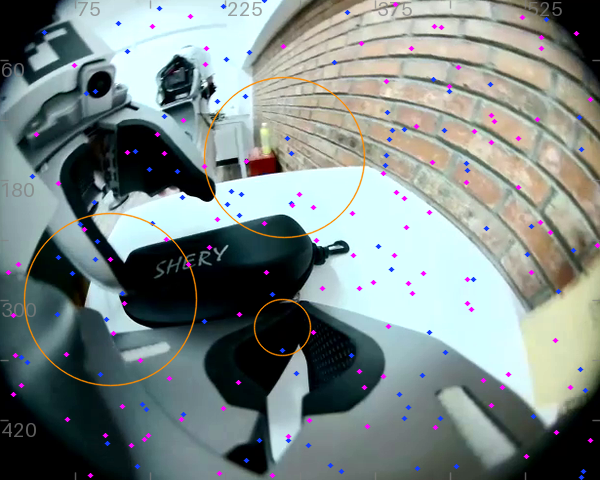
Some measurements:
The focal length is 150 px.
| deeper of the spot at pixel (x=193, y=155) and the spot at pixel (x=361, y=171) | the spot at pixel (x=361, y=171) |
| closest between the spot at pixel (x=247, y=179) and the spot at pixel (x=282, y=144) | the spot at pixel (x=247, y=179) |
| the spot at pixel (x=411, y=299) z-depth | 12.9 cm |
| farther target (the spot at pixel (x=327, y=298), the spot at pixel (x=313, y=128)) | the spot at pixel (x=313, y=128) |
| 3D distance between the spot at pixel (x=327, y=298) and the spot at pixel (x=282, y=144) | 110.5 cm |
